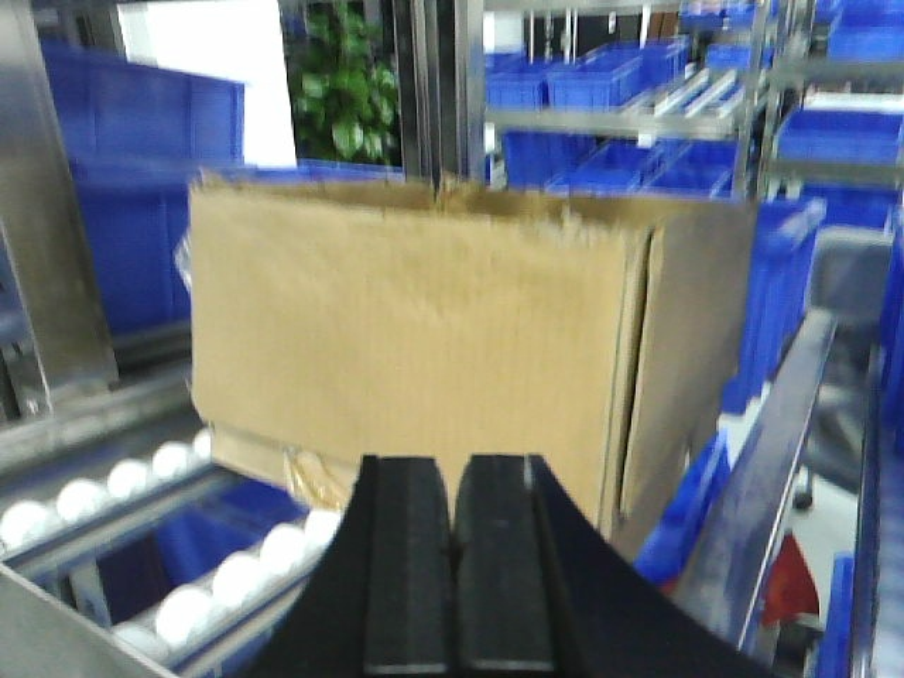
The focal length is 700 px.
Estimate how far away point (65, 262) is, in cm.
55.1
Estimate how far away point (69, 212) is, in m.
0.546
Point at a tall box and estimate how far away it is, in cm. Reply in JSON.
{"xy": [425, 332], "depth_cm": 37.3}
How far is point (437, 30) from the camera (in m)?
0.903
